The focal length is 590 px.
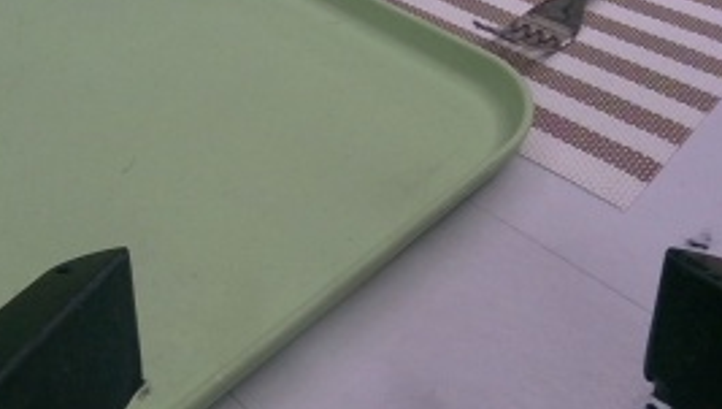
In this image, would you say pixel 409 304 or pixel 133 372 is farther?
pixel 409 304

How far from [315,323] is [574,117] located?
0.121 meters

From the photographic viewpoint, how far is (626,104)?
0.217 meters

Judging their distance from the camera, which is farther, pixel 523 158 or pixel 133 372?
pixel 523 158

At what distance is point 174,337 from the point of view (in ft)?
0.502

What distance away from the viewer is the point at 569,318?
0.520 feet

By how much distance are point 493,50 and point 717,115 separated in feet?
0.273

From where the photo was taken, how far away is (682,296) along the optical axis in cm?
8.9

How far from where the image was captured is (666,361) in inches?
3.65

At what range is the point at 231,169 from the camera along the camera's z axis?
7.69 inches

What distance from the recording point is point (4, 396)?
0.058 m

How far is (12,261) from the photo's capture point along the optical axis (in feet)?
0.557

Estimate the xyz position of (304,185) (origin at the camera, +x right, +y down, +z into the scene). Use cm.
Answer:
(-1.8, -0.6, 19.0)

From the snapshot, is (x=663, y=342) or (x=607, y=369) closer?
(x=663, y=342)

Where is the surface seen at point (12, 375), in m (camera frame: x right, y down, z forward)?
(-0.037, 0.018, 0.060)

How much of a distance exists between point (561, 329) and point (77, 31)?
0.746 ft

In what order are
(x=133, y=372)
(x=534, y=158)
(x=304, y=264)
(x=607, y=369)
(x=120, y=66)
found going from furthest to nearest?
1. (x=120, y=66)
2. (x=534, y=158)
3. (x=304, y=264)
4. (x=607, y=369)
5. (x=133, y=372)

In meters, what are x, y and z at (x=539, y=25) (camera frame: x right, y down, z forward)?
(0.073, -0.073, 0.249)

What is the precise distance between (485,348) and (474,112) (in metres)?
0.093

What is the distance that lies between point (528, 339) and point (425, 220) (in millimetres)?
43

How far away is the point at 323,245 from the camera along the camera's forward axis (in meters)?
0.174

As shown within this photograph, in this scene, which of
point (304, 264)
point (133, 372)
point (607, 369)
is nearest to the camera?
point (133, 372)

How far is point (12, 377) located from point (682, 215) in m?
0.183
